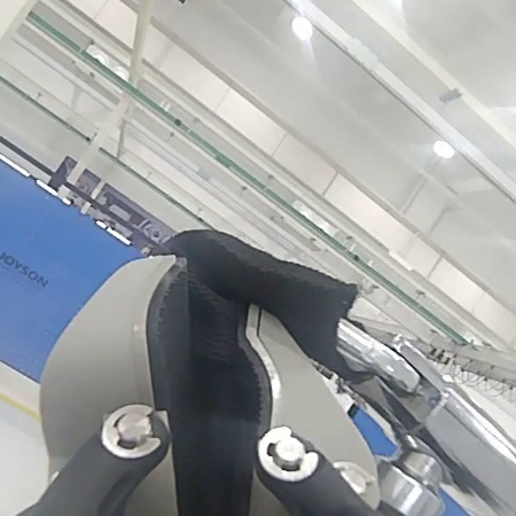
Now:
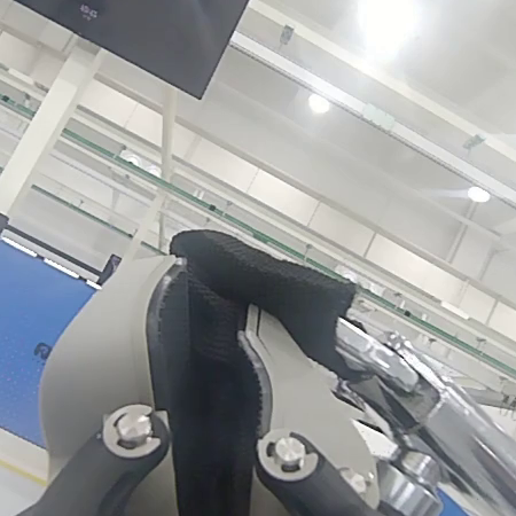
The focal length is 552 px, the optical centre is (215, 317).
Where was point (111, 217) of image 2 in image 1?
[70, 116]
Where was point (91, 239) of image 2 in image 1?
[46, 136]
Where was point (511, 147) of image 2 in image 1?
[485, 107]
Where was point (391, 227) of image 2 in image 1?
[353, 170]
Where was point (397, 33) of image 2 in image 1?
out of view
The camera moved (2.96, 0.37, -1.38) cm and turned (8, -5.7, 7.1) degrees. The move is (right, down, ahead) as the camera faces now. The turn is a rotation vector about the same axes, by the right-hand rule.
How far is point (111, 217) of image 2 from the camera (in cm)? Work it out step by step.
Same point in image 1: (70, 116)
Lens distortion: small
Without the rotation = (70, 116) rotated by (-8, 5.7, -7.1) degrees = (114, 218)
Parallax in x = 114 − 111 = 3 px, too small to triangulate
Depth by eye ≈ 594.1 cm
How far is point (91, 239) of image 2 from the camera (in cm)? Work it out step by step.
Same point in image 1: (46, 136)
Lens distortion: small
Without the rotation = (46, 136) rotated by (-8, 5.7, -7.1) degrees = (94, 239)
Parallax in x = 94 − 91 = 3 px, too small to triangulate
Depth by eye ≈ 580.0 cm
